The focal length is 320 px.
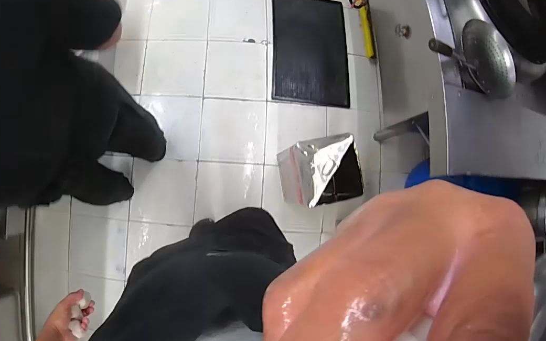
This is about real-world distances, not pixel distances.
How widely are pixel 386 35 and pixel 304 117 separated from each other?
21.91 inches

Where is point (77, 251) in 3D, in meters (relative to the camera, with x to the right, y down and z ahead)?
(-0.879, 0.394, 1.252)

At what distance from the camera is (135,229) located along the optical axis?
52.40 inches

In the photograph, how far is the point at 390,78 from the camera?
3.605ft

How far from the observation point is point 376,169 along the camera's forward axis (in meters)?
1.56

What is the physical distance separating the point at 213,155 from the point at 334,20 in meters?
0.95

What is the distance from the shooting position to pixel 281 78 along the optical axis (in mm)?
1489

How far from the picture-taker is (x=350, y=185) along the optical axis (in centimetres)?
116.8

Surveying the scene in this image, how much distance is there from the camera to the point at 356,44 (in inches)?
61.27

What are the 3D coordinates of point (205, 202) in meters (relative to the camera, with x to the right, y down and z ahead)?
(-0.290, 0.140, 1.365)

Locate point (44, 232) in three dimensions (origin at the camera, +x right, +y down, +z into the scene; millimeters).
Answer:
(-1054, 313, 1217)

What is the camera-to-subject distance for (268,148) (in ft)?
4.78

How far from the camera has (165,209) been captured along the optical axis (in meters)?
1.35

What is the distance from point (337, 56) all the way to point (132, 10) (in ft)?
3.51

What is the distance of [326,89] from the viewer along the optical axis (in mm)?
1528

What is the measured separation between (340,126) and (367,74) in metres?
0.31
